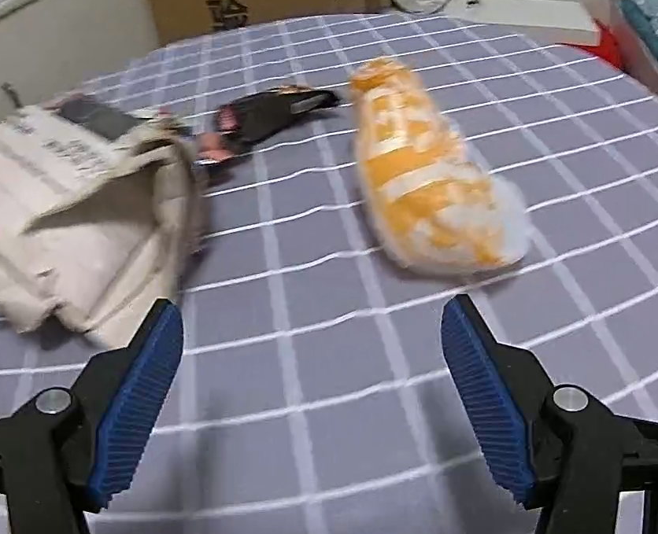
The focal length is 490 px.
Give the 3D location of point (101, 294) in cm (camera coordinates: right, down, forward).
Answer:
(-9.3, 1.4, 18.6)

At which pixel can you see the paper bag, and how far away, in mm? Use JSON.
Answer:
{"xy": [72, 208], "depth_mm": 185}

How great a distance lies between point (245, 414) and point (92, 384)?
0.283ft

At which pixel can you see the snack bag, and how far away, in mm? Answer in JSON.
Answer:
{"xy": [428, 167], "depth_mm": 188}

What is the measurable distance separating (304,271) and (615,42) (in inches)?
60.64

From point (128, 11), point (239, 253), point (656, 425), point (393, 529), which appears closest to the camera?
point (656, 425)

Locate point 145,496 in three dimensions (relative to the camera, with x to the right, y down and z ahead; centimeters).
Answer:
(-5.9, 8.0, 14.2)

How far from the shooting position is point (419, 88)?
21.8 cm

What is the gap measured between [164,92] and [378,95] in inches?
8.86

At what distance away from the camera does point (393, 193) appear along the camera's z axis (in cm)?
18.8

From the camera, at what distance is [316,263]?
21.0 cm

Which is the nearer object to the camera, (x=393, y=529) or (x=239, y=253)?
(x=393, y=529)

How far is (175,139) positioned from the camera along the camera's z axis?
0.193m

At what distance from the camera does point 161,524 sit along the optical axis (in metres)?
0.135

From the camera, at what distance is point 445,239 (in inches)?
6.91

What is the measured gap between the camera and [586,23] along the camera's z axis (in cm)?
113.3

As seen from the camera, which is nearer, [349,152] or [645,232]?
[645,232]

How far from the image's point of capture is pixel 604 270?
18.1 cm

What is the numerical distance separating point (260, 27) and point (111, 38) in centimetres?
70.2
